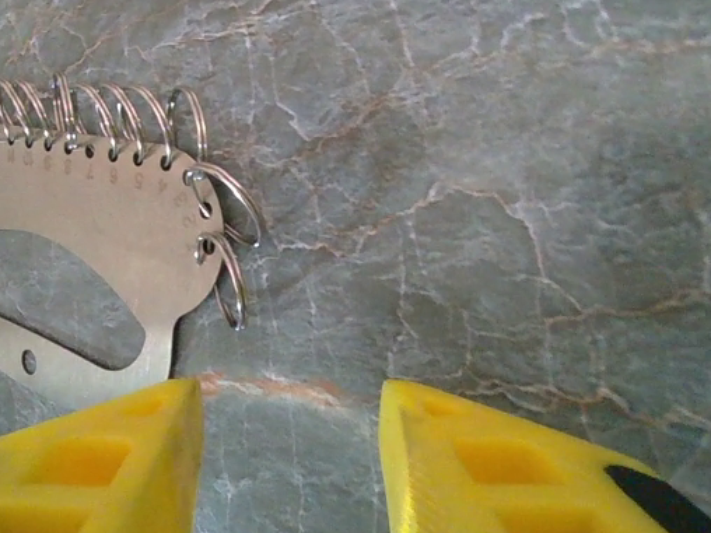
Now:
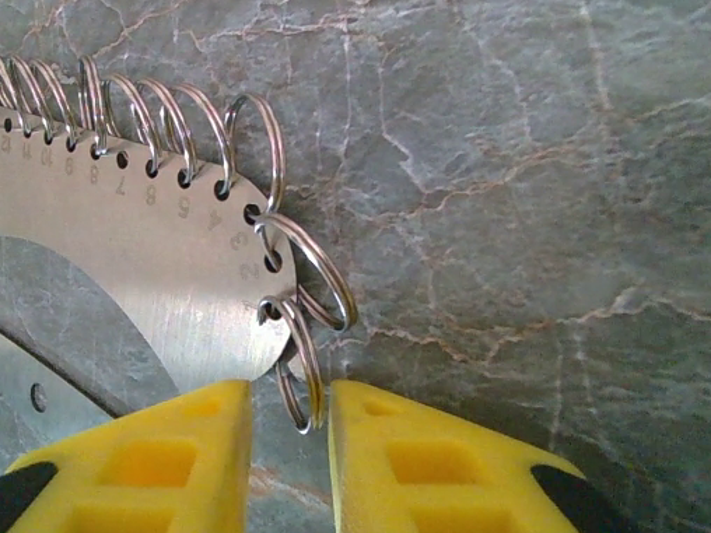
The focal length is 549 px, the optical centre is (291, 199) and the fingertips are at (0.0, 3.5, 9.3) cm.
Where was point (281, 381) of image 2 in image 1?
[219, 300]
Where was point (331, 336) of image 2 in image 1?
[252, 257]
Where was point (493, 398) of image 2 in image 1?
[363, 278]
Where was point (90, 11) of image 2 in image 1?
[58, 39]
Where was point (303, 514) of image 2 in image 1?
[244, 401]
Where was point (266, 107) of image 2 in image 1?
[192, 95]
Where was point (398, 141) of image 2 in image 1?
[287, 107]
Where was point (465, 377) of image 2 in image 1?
[344, 267]
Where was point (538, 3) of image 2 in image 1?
[365, 2]
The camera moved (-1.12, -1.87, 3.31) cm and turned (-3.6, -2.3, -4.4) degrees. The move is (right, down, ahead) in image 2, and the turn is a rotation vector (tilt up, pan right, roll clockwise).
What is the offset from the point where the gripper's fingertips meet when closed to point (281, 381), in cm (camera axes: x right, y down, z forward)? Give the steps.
In image 1: (219, 300)
Lens distortion: small
With the camera's turn undone = (219, 300) rotated by (3.6, 2.3, 4.4) degrees = (236, 259)
Shift in y = 259 - 381 = -122 px
Pixels from centre = 259 - 199 = 60 px
Depth = (focal length * move down - pixels from centre * move ahead) / shift = (549 * (-1.87) - 60 * 3.31) / (-122) = (-1026.63 - 198.6) / (-122) = -1225.23 / (-122) = 10.0 cm
Right of the camera = (x - centre x) * depth / focal length = (281 - 291) * 10.0 / 549 = -0.2 cm
Down from the camera = (y - centre y) * depth / focal length = (381 - 199) * 10.0 / 549 = 3.3 cm
Offset = (right, down, depth) - fingertips = (-0.2, 3.3, 10.0) - (0.0, 3.5, 9.3) = (-0.2, -0.2, 0.7) cm
Between the fingers? maybe
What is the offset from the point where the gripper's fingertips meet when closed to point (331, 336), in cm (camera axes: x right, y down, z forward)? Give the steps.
In image 1: (252, 257)
Lens distortion: small
With the camera's turn undone = (252, 257) rotated by (3.6, 2.3, 4.4) degrees = (271, 220)
Shift in y = 220 - 336 = -116 px
Pixels from centre = 220 - 199 = 21 px
Depth = (focal length * move down - pixels from centre * move ahead) / shift = (549 * (-1.87) - 21 * 3.31) / (-116) = (-1026.63 - 69.51) / (-116) = -1096.14 / (-116) = 9.4 cm
Right of the camera = (x - centre x) * depth / focal length = (331 - 291) * 9.4 / 549 = 0.7 cm
Down from the camera = (y - centre y) * depth / focal length = (336 - 199) * 9.4 / 549 = 2.3 cm
Offset = (right, down, depth) - fingertips = (0.7, 2.3, 9.4) - (0.0, 3.5, 9.3) = (0.7, -1.2, 0.1) cm
Between the fingers? maybe
